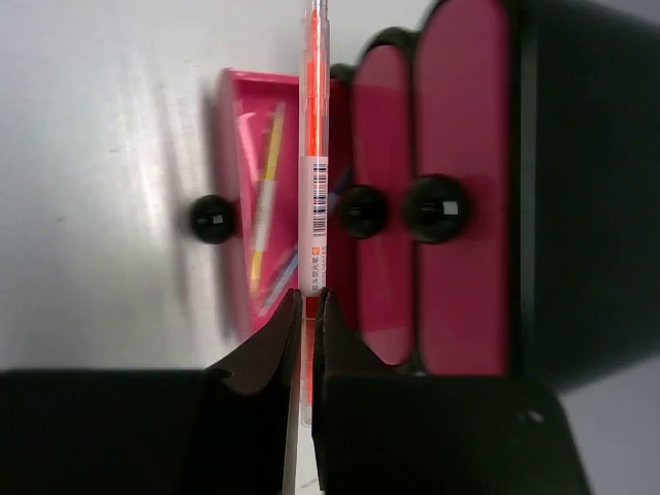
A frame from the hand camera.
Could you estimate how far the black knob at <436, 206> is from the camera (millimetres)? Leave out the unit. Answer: 166
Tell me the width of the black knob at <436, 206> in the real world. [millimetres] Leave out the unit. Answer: 26
